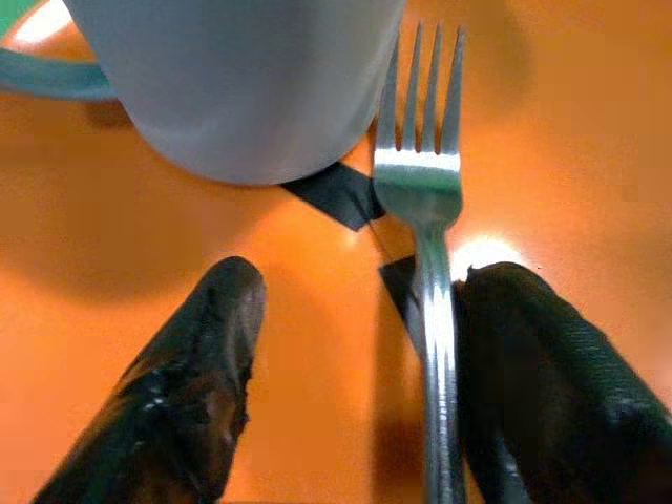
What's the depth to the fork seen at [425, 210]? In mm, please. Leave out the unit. 110
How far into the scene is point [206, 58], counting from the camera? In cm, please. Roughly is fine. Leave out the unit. 7
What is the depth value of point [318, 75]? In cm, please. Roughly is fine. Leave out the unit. 9
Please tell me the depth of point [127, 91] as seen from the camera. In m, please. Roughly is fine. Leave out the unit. 0.09
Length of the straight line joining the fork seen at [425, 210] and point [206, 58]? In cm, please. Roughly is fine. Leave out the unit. 6
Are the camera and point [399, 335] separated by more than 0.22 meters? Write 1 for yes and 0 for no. 0
